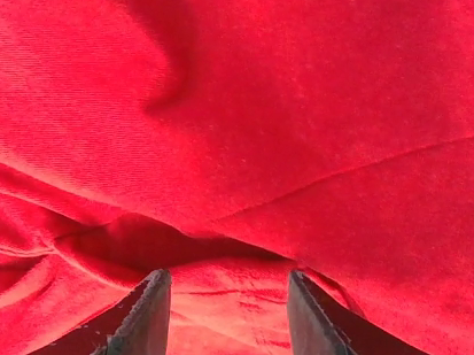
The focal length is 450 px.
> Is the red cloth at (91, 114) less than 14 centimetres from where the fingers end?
Yes.
